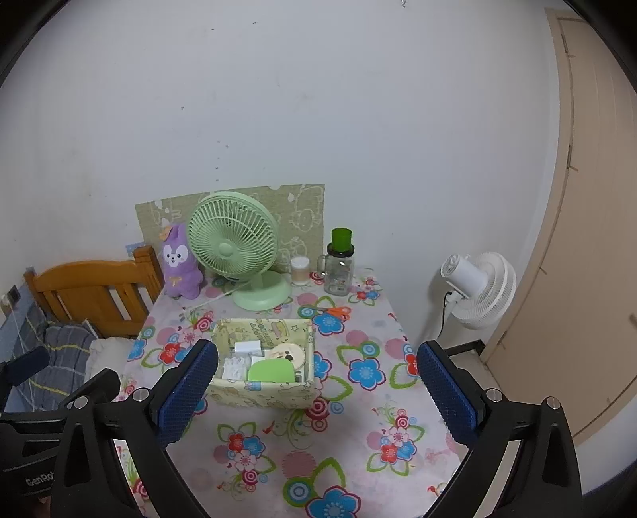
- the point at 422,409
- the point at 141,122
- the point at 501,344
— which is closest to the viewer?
the point at 422,409

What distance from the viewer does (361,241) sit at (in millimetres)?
782

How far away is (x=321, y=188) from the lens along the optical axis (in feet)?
2.200

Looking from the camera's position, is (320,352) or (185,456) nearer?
(185,456)

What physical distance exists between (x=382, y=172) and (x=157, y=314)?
788mm

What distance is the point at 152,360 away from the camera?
476 millimetres

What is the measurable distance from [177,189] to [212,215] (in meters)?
0.272

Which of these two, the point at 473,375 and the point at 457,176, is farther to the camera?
the point at 473,375

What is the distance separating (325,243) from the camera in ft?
2.518

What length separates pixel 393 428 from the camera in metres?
0.372

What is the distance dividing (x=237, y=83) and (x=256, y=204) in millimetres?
362

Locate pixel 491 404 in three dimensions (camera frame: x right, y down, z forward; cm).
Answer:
(6.1, 4.6, 6.0)

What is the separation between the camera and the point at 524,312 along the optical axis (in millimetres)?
939

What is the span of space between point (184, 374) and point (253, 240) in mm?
422

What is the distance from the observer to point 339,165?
25.10 inches

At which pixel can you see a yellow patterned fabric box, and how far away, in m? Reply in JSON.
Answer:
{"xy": [262, 392], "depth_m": 0.364}

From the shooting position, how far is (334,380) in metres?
0.469

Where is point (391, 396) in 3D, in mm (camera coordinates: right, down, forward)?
(150, 247, 431)
